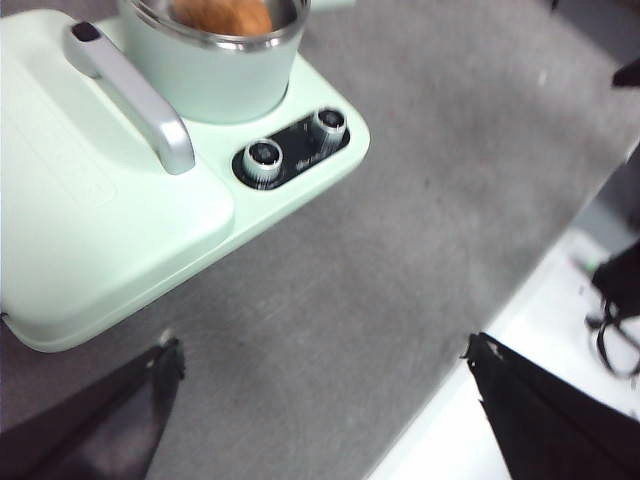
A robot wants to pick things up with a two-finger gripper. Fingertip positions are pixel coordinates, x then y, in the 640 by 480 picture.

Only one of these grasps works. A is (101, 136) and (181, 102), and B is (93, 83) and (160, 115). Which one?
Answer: A

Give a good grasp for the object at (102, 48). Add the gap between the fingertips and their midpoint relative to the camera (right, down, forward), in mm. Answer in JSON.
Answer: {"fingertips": [[106, 131], [175, 104]], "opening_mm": 56, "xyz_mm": [-140, -93, 344]}

